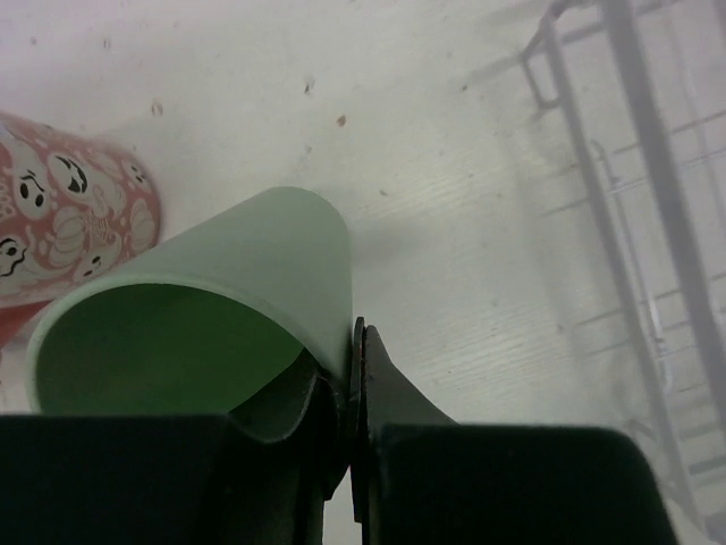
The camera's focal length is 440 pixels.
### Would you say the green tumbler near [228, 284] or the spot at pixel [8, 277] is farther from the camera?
Of the green tumbler near [228, 284] and the spot at pixel [8, 277], the one sitting further away is the spot at pixel [8, 277].

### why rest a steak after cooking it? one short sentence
Resting lets the juices settle so less runs out when you cut it.

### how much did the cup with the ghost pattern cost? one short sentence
I can't tell its price from the photo.

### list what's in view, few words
green cup, ghost-patterned cup, white wire rack, dark gripper fingers

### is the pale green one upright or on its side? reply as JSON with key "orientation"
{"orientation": "on its side"}

